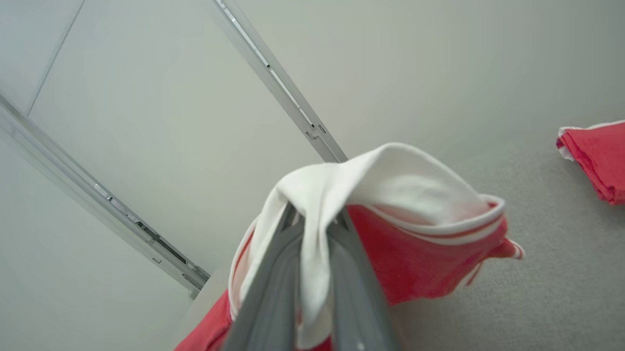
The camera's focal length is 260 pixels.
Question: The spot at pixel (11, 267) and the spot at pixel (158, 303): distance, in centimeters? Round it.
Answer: 51

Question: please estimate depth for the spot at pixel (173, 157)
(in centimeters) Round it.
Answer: 102

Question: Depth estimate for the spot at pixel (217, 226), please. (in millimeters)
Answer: 1204

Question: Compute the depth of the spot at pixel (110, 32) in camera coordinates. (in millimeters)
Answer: 794

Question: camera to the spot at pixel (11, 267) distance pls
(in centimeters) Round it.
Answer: 78

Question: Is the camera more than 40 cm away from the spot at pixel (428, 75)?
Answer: Yep.

